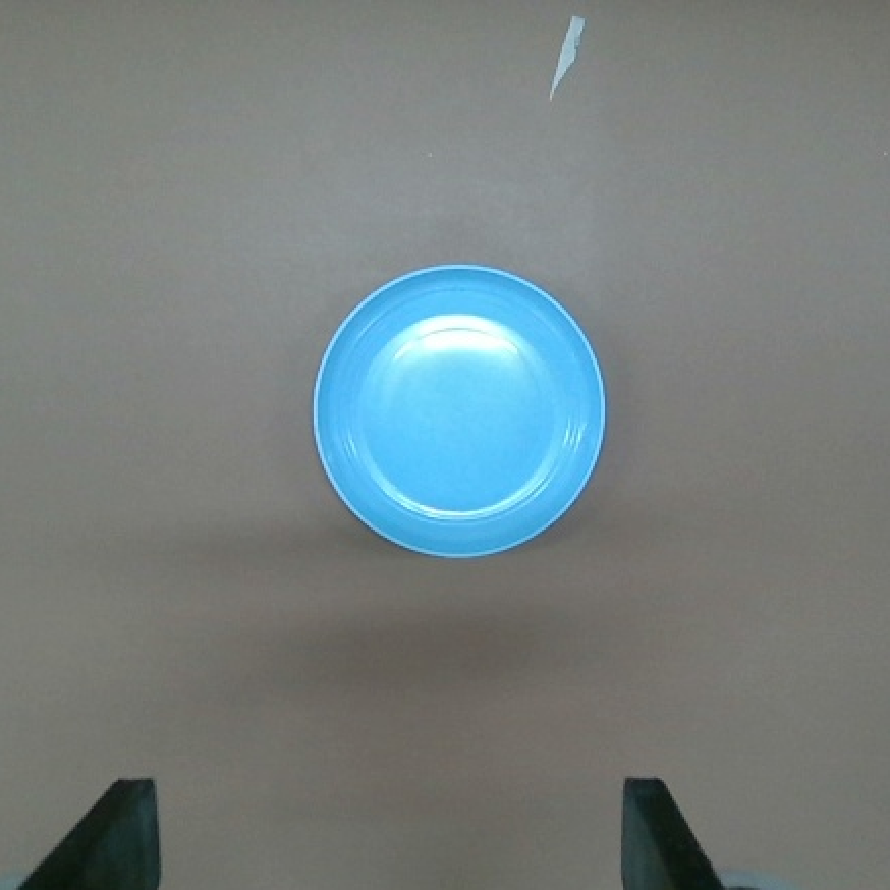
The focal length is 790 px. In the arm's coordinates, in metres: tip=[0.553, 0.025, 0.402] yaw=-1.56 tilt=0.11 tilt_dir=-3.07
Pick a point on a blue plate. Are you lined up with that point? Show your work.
Blue plate: pixel (461, 381)
Where the gripper would land: (423, 472)
Offset right in the picture ≈ 0.028 m
Offset up in the picture ≈ 0.063 m
Picture right, in the arm's axes = (cos(yaw), sin(yaw)) = (cos(-1.56), sin(-1.56)) = (0.011, -1.000)
Picture up, in the arm's axes = (-sin(yaw), cos(yaw)) = (1.000, 0.011)
Move = offset right · picture right + offset up · picture up = 0.028 · (0.011, -1.000) + 0.063 · (1.000, 0.011) = (0.063, -0.027) m
Goal = tip + move = (0.553, 0.025) + (0.063, -0.027) = (0.616, -0.002) m
Distance to move = √(0.063² + (-0.027)²) = 0.069 m
Lined up (within 0.02 m)? 0.069 ≥ 0.02, so no
